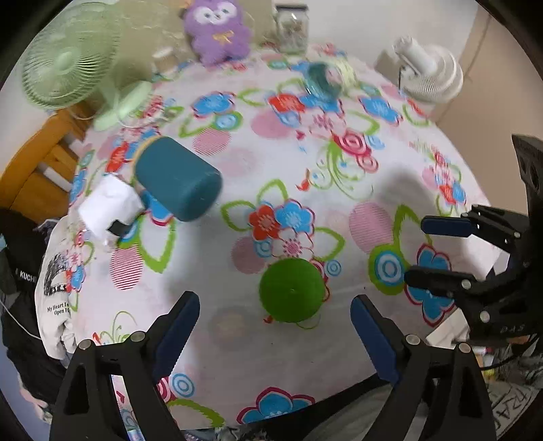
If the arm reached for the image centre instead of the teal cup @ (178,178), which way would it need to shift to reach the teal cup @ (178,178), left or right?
left
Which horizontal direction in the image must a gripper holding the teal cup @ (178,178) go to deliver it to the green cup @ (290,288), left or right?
right
